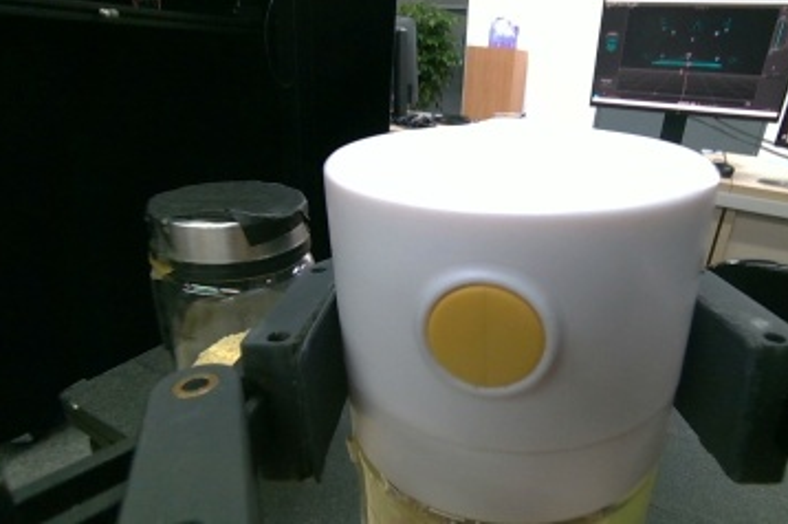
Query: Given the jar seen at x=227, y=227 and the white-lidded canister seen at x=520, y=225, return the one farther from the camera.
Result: the jar
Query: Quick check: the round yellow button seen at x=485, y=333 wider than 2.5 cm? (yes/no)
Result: no
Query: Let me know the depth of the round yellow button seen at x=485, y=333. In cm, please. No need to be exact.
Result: about 6 cm
